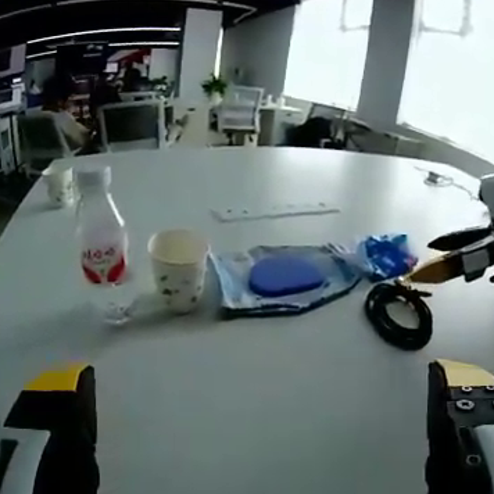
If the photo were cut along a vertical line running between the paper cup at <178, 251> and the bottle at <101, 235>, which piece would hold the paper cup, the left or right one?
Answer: right
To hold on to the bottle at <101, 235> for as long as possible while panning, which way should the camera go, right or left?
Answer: left
